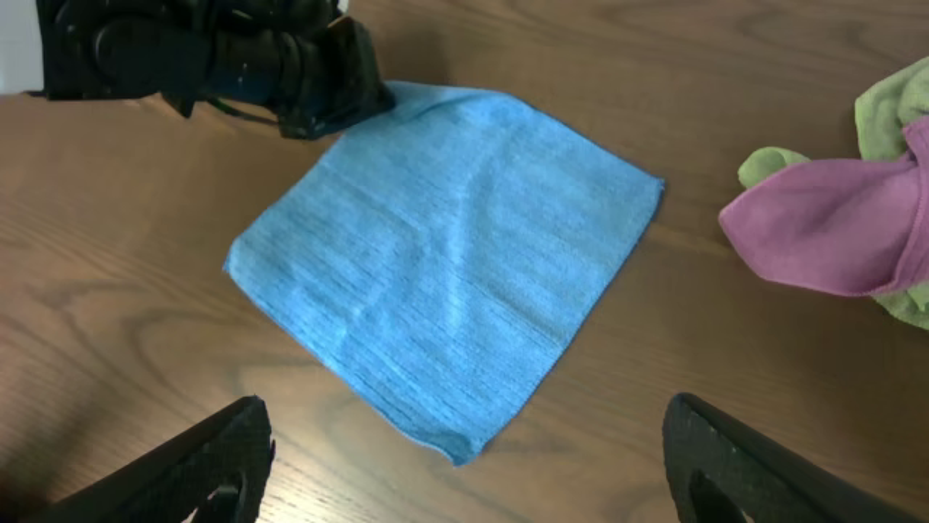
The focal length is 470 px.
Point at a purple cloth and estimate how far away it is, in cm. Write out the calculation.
Location: (828, 225)
Opposite edges: (821, 161), (869, 293)
Span in the image = √((869 − 821)² + (293 − 161)²) = 140 px
Real span ≈ 10.7 cm
Distance from the camera = focal length × real span / span in the image = 470 × 10.7 / 140 = 35.9 cm
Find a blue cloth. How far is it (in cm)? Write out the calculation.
Location: (430, 262)
Opposite edges: (336, 373), (555, 121)
Span in the image = √((555 − 336)² + (373 − 121)²) = 334 px
Real span ≈ 30.2 cm
Distance from the camera = focal length × real span / span in the image = 470 × 30.2 / 334 = 42.5 cm
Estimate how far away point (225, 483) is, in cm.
7.9
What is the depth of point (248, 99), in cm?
31.7
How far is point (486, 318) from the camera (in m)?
0.390
